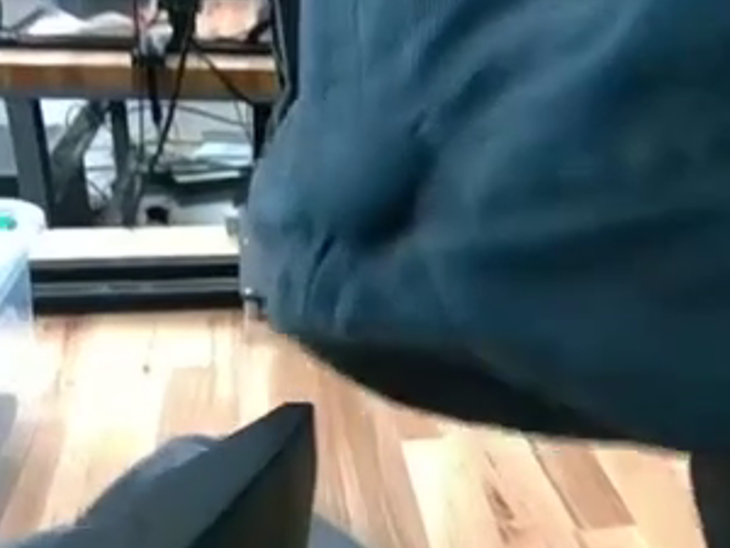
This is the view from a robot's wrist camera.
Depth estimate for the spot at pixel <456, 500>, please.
That's 49.8 cm.
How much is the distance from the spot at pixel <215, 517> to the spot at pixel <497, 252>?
roughly 4.4 cm
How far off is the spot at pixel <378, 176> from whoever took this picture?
Roughly 10.7 cm.
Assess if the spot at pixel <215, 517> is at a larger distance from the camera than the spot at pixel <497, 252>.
no
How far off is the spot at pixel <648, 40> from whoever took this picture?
Approximately 8.7 cm.
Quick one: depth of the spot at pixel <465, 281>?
9.6 cm from the camera.
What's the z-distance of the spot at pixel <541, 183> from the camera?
Its depth is about 9.2 cm.
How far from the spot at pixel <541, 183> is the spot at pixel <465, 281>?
1.5 cm or so.
